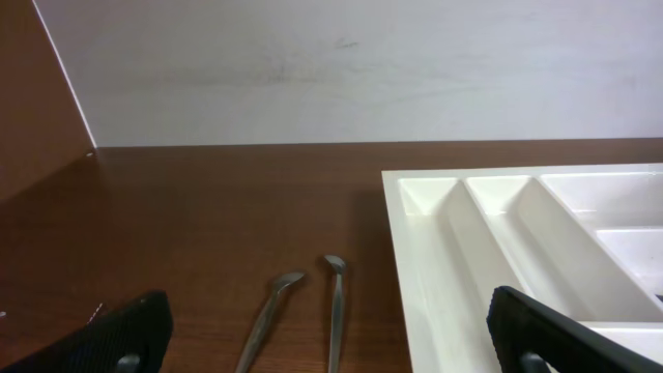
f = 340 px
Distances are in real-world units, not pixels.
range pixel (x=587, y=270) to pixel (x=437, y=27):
405 mm
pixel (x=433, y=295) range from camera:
307 mm
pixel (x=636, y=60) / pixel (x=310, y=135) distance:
541 mm
